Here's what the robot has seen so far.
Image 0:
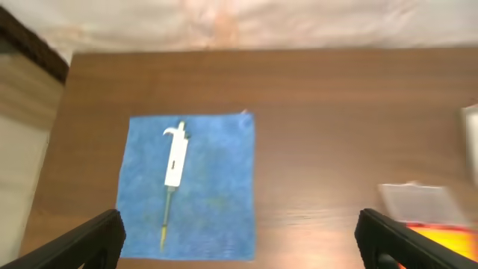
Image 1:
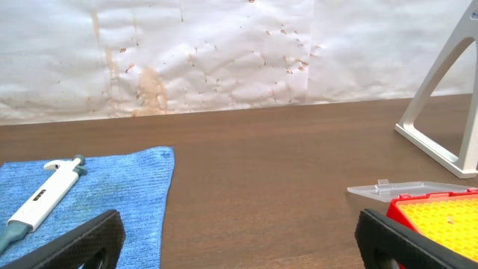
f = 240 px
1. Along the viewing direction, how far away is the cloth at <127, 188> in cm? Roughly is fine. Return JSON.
{"answer_cm": 37}
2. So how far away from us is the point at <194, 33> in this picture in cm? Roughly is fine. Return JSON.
{"answer_cm": 55}
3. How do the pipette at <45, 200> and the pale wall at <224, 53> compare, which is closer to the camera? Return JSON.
{"answer": "pipette"}
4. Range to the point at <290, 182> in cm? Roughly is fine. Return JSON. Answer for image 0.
{"answer_cm": 51}
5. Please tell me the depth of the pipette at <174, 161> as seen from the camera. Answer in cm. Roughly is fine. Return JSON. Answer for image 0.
{"answer_cm": 52}
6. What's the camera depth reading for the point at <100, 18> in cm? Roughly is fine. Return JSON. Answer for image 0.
{"answer_cm": 55}
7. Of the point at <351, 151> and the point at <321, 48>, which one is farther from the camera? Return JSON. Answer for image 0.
{"answer": "point at <321, 48>"}
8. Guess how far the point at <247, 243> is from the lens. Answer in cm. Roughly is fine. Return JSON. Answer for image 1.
{"answer_cm": 28}
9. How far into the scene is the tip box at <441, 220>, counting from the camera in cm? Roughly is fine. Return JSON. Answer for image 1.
{"answer_cm": 24}
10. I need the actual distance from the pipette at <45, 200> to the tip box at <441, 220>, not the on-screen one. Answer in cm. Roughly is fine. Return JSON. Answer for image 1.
{"answer_cm": 47}
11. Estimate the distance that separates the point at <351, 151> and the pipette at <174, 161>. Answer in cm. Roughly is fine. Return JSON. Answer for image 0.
{"answer_cm": 38}
